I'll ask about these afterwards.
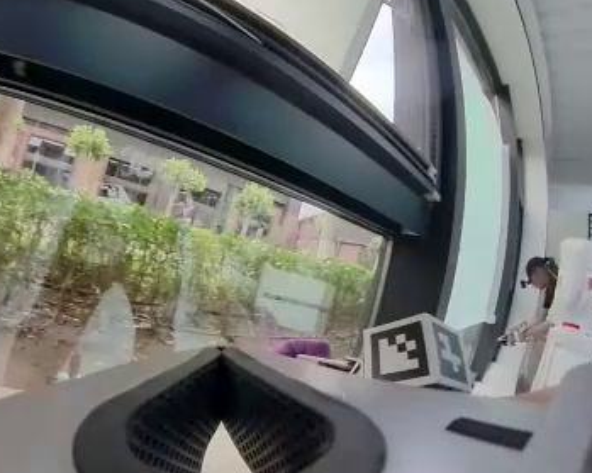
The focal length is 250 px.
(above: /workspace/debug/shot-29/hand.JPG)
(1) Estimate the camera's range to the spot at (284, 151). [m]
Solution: 0.236 m, roughly.
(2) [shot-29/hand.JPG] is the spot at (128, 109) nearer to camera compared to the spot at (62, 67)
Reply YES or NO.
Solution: NO
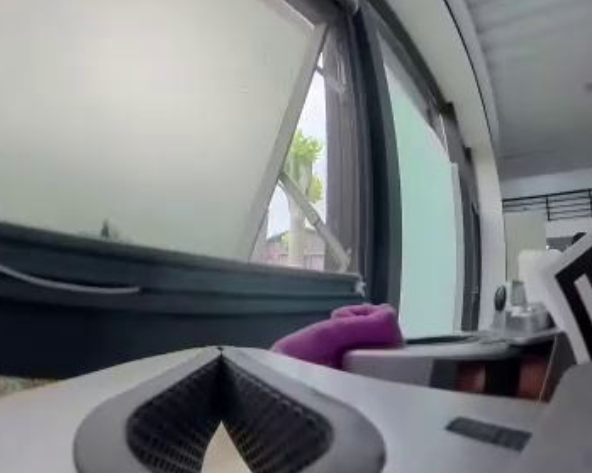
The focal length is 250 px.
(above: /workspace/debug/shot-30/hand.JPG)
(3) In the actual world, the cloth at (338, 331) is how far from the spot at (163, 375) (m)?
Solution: About 0.119 m, straight-line.
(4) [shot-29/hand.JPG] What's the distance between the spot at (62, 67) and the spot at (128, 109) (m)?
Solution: Somewhere around 0.064 m.
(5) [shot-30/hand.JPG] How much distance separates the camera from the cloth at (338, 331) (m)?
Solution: It's roughly 0.168 m from the lens.
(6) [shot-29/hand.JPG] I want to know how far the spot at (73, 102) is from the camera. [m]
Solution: 0.149 m from the camera.
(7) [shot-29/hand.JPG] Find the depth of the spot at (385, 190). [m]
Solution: The camera is 0.362 m from the spot at (385, 190).
